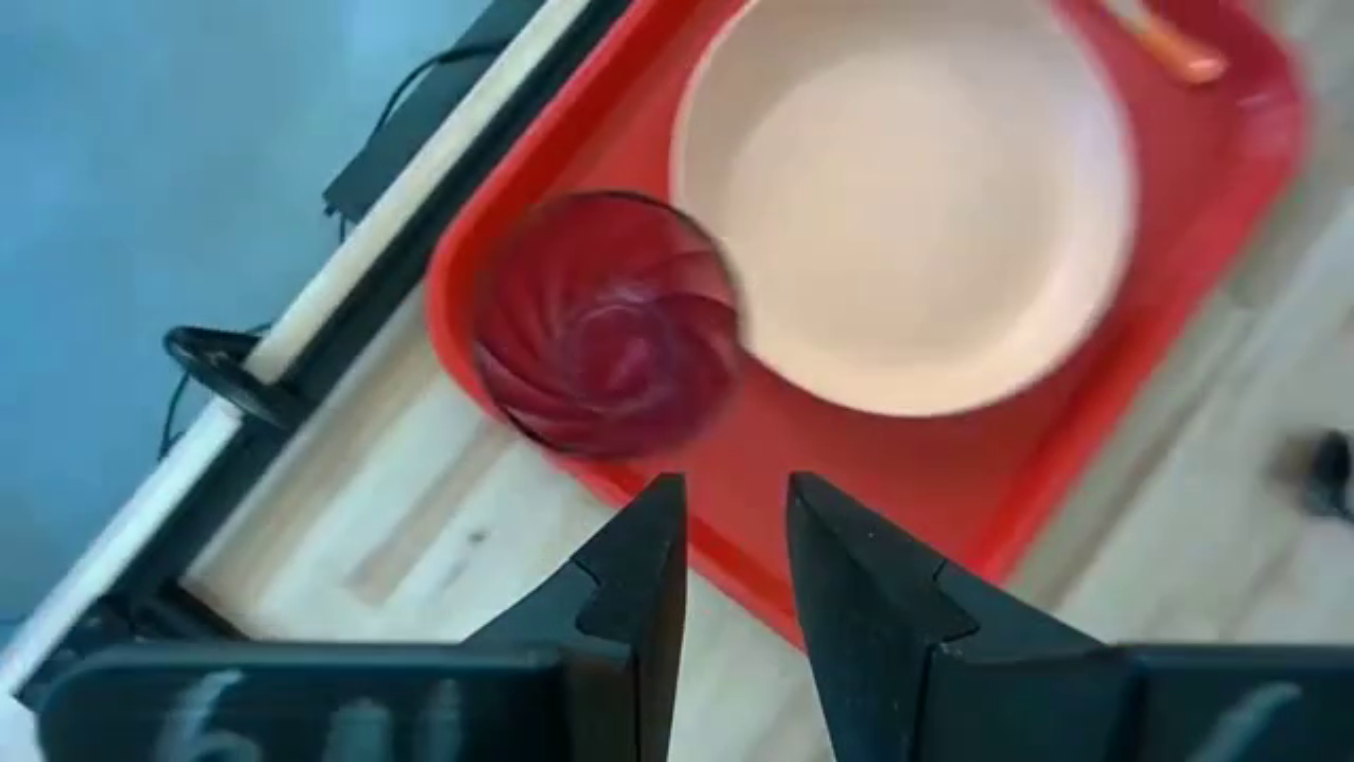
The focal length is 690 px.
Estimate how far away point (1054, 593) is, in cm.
40.1
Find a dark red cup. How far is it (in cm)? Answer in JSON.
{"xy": [576, 390], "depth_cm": 22.8}
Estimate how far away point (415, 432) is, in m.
0.373
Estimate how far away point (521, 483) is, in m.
0.377
